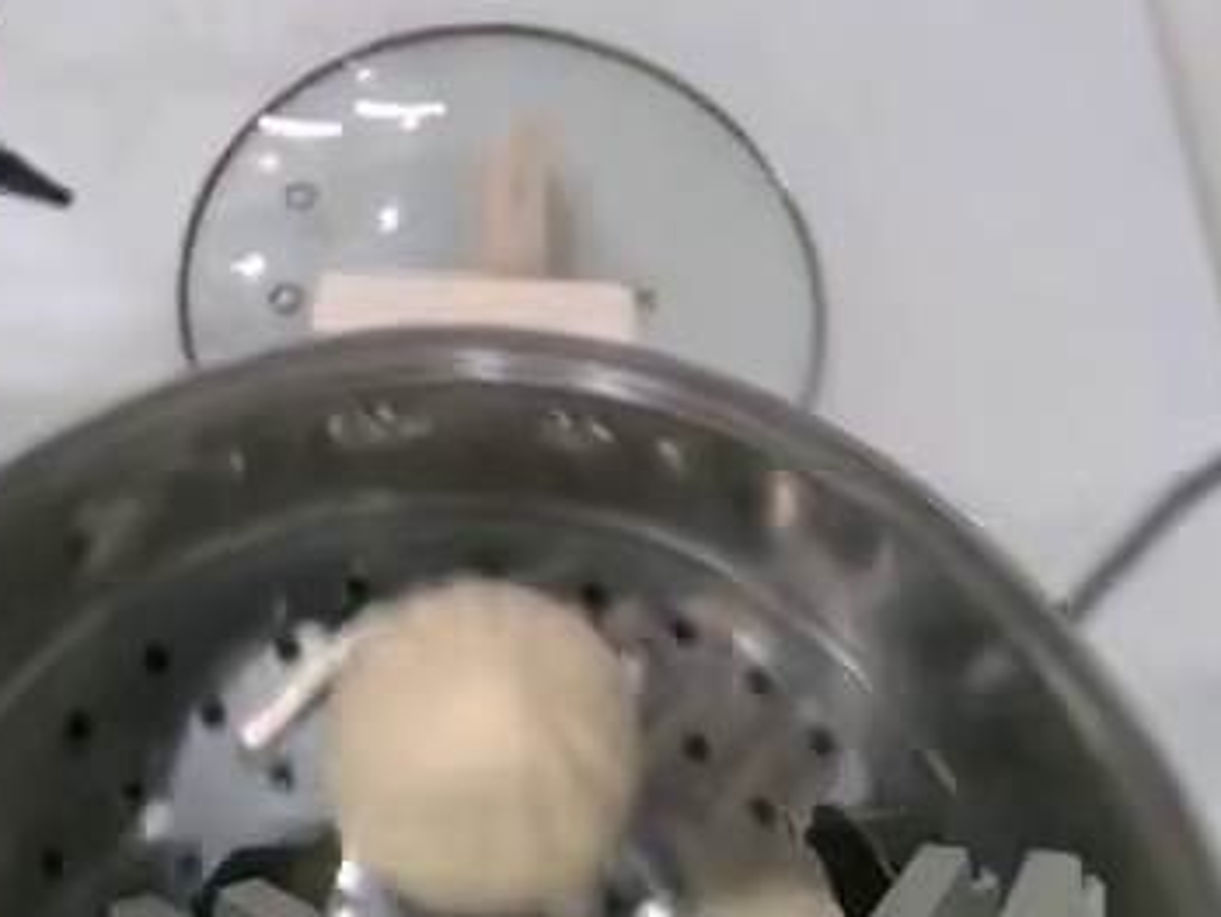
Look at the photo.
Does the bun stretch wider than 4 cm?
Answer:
Yes.
